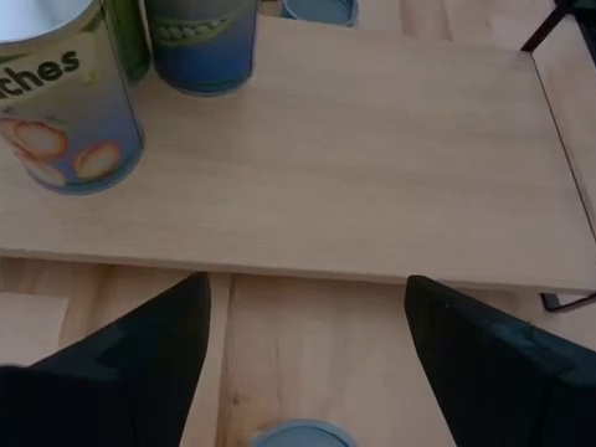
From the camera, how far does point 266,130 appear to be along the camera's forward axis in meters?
0.252

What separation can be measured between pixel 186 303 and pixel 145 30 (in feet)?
0.746

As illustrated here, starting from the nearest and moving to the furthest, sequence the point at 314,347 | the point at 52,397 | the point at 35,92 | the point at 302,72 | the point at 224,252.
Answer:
the point at 52,397 < the point at 35,92 < the point at 224,252 < the point at 314,347 < the point at 302,72

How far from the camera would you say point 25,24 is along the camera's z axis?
0.440 ft

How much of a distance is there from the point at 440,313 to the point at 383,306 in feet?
0.563

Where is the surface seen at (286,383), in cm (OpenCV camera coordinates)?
(-0.7, 8.9, 22.4)

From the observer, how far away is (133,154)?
21.6 cm

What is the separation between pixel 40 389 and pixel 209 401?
0.191 meters

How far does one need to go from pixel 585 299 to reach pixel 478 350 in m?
0.238

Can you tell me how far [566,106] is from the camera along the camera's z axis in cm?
38.5

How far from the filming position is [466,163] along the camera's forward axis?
10.61 inches

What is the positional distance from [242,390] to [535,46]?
33.8 cm

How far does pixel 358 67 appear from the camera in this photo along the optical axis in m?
0.291

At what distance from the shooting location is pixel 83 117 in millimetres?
169

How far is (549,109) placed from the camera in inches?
12.12

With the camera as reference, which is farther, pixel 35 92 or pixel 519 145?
pixel 519 145

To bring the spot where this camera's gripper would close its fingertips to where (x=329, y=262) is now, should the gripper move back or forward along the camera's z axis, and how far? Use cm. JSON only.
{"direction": "forward", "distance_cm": 11.1}

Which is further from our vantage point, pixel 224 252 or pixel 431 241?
pixel 431 241

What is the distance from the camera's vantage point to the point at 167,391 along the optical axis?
73mm

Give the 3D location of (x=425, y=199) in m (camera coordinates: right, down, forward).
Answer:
(0.078, -0.015, 0.251)

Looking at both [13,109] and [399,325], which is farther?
[399,325]

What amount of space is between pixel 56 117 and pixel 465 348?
17.0 centimetres

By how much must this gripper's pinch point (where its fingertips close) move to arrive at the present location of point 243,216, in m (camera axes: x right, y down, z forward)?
(-0.035, -0.024, 0.114)

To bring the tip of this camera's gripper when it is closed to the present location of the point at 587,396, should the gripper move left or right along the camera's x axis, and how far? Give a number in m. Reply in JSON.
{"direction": "right", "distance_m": 0.034}

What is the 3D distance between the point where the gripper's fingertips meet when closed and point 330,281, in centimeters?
15.0

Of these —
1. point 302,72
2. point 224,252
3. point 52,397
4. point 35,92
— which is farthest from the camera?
point 302,72

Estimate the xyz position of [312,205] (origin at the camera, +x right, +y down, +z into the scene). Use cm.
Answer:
(0.8, -1.0, 23.4)
